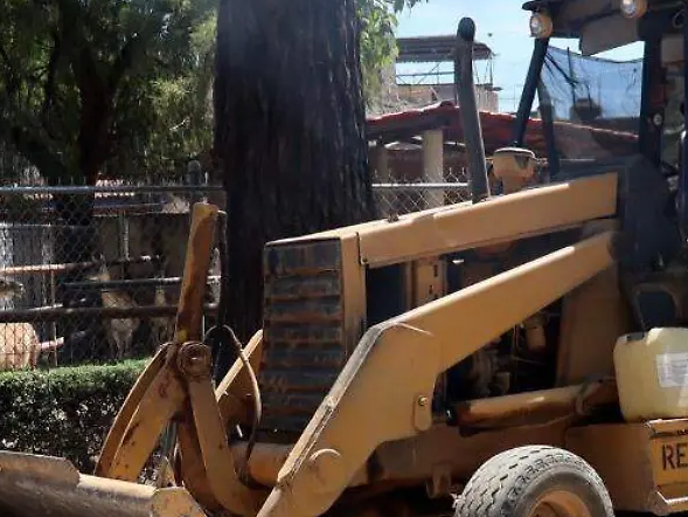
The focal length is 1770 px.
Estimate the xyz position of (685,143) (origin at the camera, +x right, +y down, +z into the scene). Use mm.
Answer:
(1559, -525, 8193)

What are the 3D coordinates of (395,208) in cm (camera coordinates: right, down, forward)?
(39, -38, 1373)

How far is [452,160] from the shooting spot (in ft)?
87.0

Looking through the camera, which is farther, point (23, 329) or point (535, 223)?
point (23, 329)

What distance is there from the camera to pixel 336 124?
10.7 metres

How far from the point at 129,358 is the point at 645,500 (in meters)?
4.23

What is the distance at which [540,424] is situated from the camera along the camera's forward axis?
7974mm

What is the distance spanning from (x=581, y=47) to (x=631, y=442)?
2286mm

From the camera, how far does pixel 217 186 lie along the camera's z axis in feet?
37.0

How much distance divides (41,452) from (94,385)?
467 millimetres

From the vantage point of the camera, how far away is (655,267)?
8250mm

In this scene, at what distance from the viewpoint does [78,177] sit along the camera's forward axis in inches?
852

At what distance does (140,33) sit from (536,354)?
1396 centimetres

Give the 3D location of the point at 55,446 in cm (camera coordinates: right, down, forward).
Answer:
(-160, 104, 975)

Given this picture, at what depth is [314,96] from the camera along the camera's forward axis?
1066cm

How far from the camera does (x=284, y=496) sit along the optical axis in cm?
694

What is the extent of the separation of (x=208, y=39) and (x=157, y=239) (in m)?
9.16

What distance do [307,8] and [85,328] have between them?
9.43ft

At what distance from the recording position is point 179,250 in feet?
40.2
